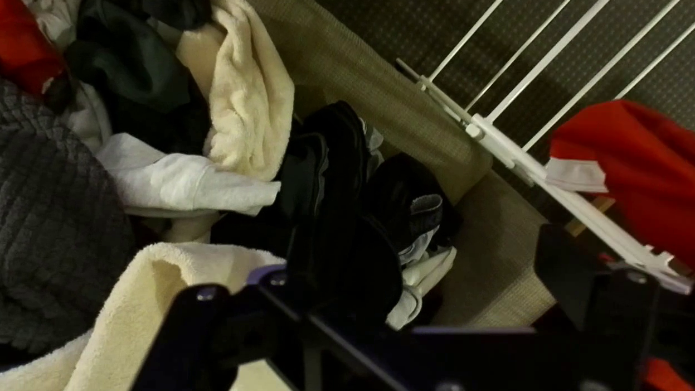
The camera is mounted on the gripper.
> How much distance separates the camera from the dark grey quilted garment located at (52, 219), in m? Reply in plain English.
Roughly 0.373 metres from the viewpoint.
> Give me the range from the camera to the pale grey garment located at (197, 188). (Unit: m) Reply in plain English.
About 0.446 metres from the camera.
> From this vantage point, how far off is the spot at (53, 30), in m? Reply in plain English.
Close to 0.515 metres.
